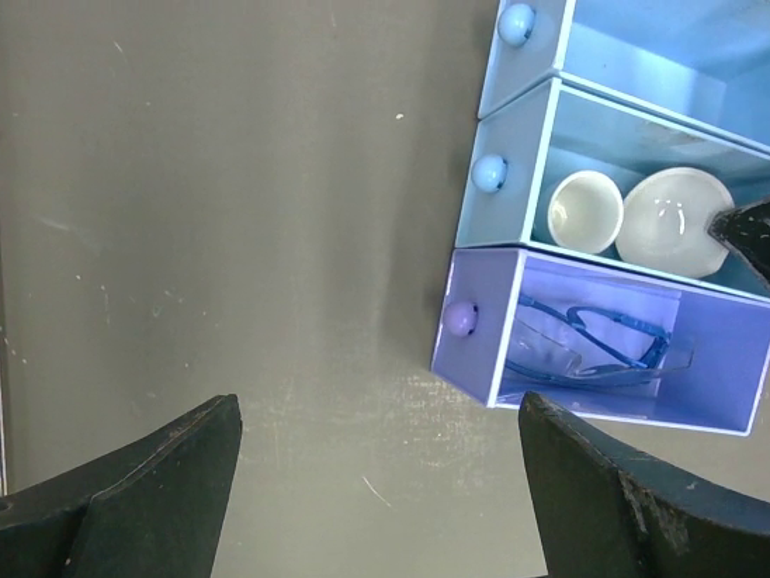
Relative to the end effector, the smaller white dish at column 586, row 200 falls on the right.
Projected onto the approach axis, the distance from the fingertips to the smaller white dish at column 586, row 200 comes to 0.175 meters.
